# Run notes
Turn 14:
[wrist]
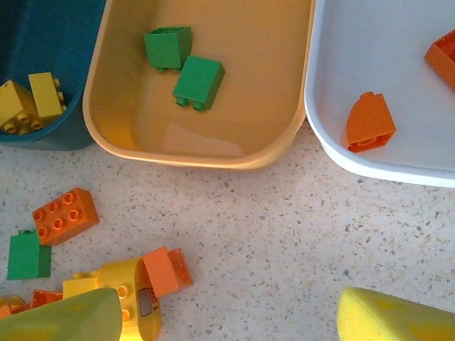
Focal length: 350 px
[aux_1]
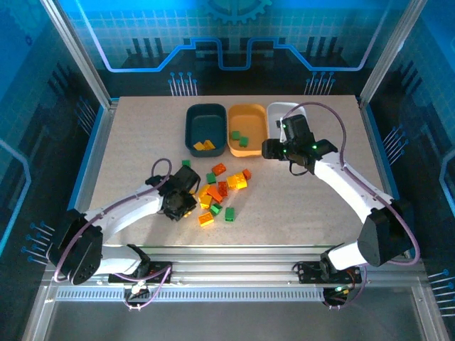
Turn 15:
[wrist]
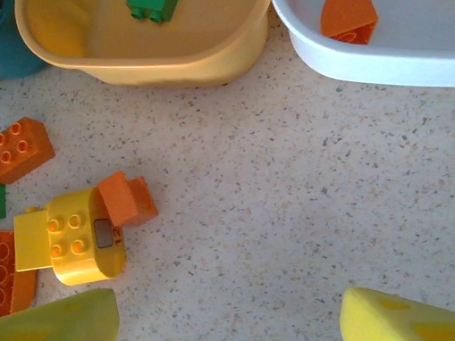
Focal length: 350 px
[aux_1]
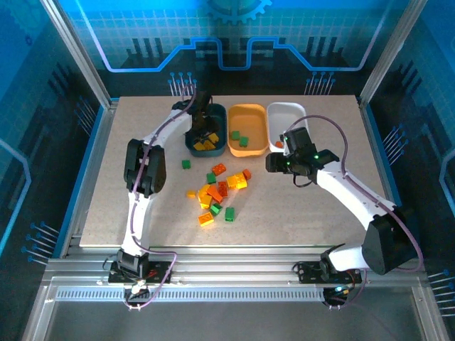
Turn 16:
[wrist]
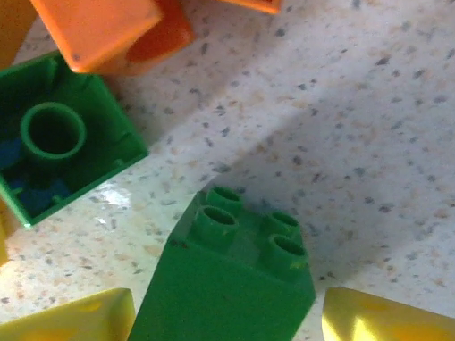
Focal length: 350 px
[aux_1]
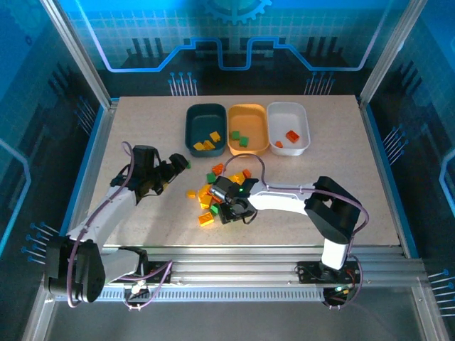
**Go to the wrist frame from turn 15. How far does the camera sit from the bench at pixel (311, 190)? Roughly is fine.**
0.23 meters

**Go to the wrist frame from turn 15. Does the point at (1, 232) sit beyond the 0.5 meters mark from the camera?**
no

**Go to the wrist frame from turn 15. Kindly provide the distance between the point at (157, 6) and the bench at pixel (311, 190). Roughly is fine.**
0.17 meters

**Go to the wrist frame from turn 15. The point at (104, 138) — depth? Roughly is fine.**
0.27 meters

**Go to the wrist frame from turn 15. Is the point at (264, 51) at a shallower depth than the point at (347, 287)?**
no

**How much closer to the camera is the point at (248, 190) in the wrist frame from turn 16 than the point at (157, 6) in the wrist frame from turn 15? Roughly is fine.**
0.15 meters

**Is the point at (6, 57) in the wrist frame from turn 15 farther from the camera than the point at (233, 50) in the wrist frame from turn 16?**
yes

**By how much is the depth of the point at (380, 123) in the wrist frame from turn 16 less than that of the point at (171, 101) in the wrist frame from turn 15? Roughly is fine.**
0.17 meters

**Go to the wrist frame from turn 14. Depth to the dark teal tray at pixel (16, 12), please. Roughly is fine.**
0.37 meters

